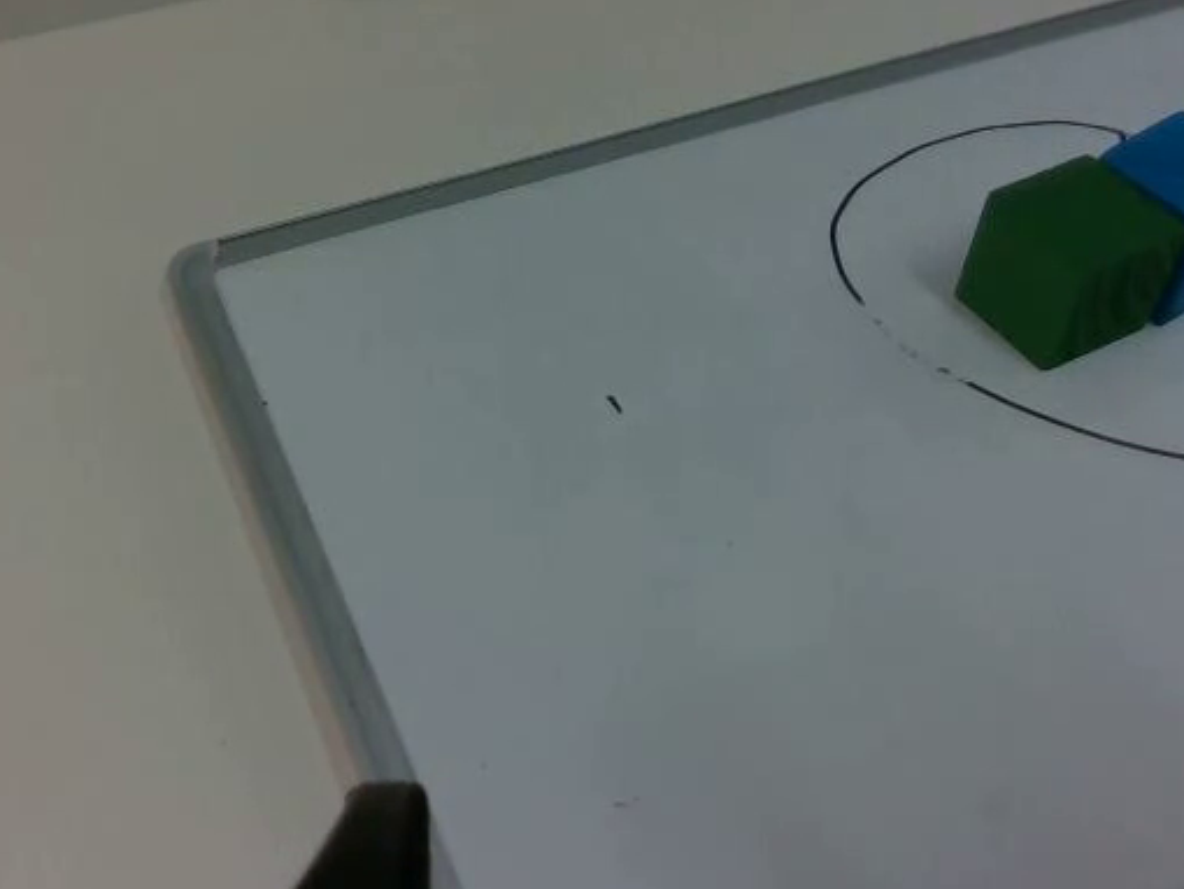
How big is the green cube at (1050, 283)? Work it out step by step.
Real span ≈ 6.9 cm
Edge pixels: (1010, 341), (1123, 179)
Span in pixels = √((1123 - 1010)² + (341 - 179)²) = 198 px
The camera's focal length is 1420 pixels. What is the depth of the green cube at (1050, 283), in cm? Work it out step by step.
Depth = focal length × real span / span in pixels = 1420 × 6.9 / 198 = 49.5 cm
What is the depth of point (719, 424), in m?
0.52
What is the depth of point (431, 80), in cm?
67.9
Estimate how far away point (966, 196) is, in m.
0.61
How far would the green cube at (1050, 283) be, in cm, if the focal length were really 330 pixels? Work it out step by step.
Depth = focal length × real span / span in pixels = 330 × 6.9 / 198 = 11.5 cm
